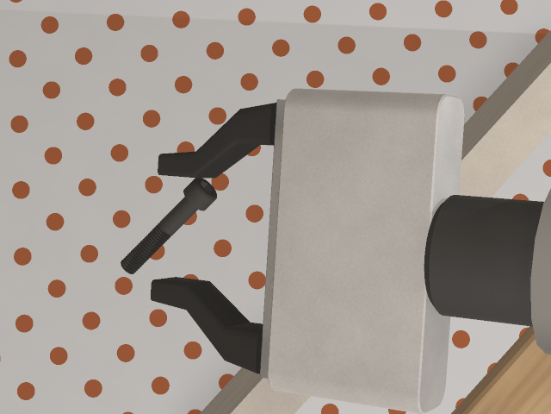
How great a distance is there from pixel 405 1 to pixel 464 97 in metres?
0.125

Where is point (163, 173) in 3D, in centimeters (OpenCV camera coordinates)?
(-4.6, -1.4, 51.2)

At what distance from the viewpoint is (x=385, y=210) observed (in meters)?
0.462

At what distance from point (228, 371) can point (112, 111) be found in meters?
0.310

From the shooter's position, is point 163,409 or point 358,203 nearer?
point 358,203

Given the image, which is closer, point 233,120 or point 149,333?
point 233,120

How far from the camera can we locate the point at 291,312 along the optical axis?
18.93 inches

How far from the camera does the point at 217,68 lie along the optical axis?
4.484 ft

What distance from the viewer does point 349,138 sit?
46.8cm

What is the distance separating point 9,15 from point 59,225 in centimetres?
24.0

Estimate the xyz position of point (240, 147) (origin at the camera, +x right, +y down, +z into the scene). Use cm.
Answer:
(-1.4, -2.4, 50.3)

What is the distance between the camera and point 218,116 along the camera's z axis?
53.64 inches

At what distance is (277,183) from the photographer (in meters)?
0.489

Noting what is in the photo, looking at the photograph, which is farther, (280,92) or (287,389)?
(280,92)

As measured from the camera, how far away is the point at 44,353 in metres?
1.342

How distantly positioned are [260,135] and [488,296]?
4.39 inches

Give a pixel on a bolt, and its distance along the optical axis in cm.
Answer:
[192, 202], 51.1 cm

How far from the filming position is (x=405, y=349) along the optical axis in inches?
18.10
